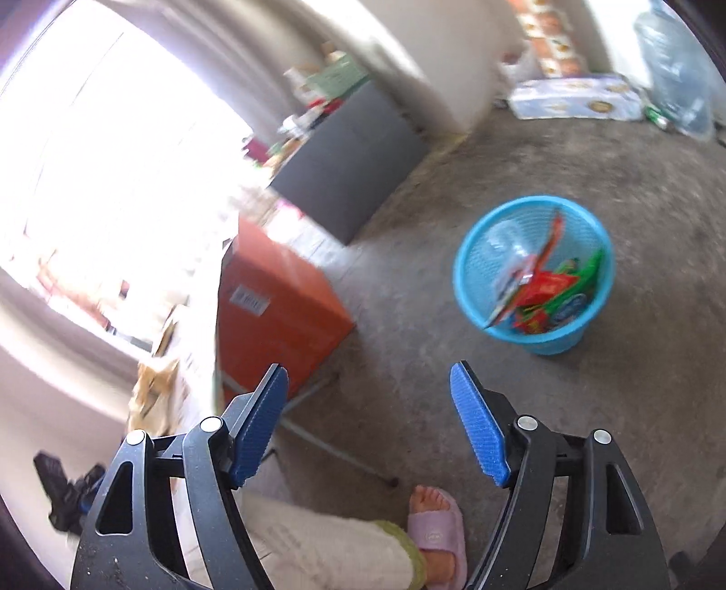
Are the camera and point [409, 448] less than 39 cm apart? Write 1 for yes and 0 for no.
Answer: 0
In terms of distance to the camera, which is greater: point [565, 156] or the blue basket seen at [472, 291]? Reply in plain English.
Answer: Point [565, 156] is the farther one.
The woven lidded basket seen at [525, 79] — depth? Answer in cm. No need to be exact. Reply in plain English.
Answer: No woven lidded basket in view, so I can't say.
